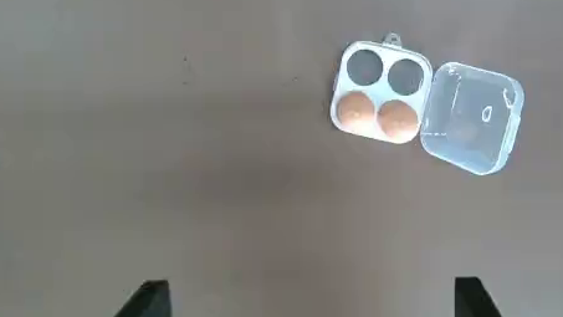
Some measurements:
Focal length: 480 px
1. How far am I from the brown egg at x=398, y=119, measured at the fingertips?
37.8 cm away.
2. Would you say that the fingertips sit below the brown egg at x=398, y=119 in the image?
Yes.
